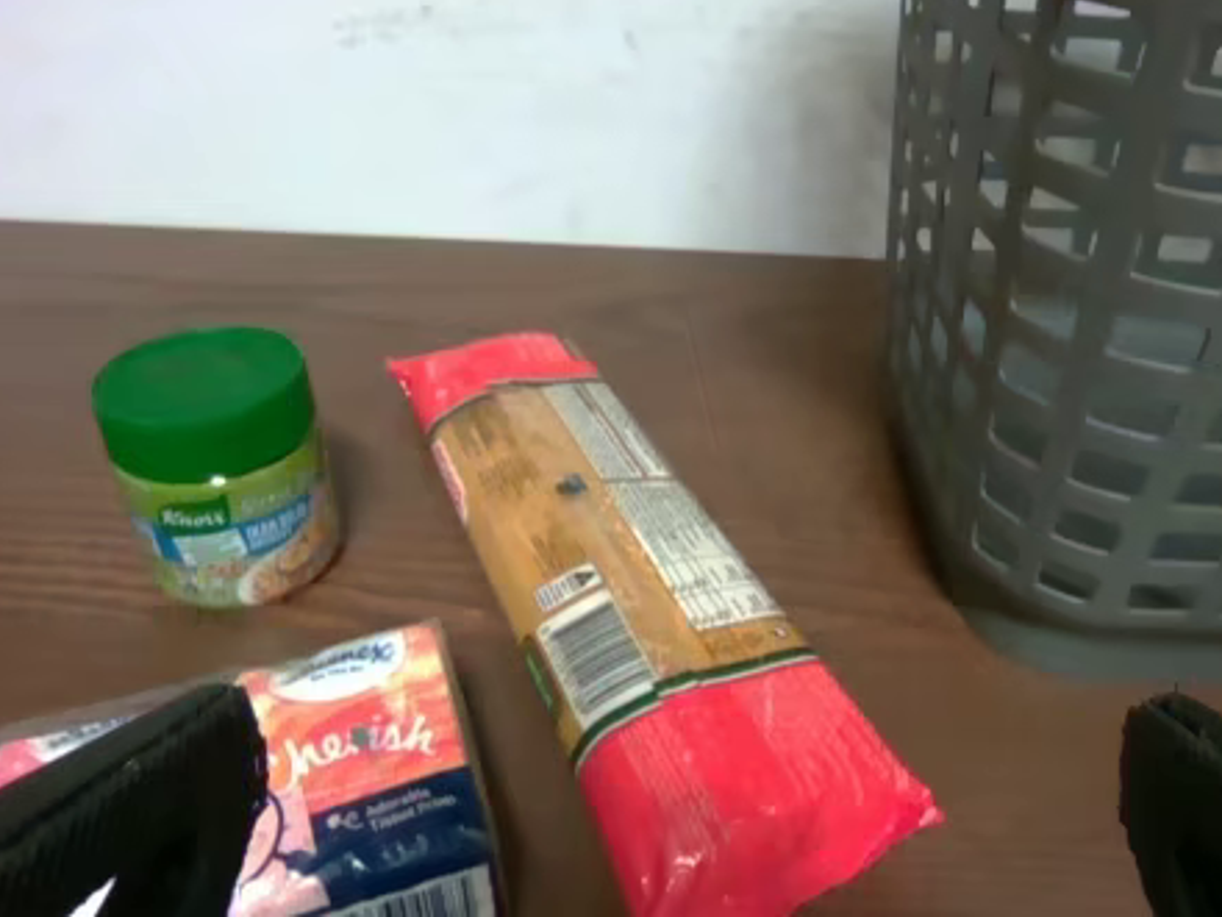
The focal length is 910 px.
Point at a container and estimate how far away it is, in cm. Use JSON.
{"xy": [201, 393], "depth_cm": 29.1}
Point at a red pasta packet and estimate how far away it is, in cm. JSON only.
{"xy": [751, 790], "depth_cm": 23.9}
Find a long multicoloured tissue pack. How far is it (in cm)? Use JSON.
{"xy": [373, 832], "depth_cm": 20.2}
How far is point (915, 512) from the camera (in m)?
0.39
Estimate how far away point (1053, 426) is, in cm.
26.5
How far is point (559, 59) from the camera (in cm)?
55.4
